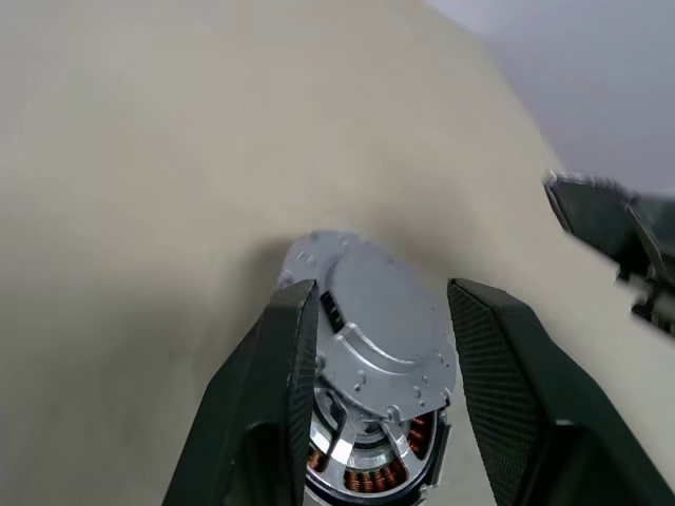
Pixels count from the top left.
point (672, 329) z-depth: 16.0 centimeters
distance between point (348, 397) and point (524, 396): 8.9 centimeters
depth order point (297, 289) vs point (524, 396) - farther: point (297, 289)
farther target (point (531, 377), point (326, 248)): point (326, 248)
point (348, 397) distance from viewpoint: 14.4 centimeters
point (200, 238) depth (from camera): 18.0 centimeters
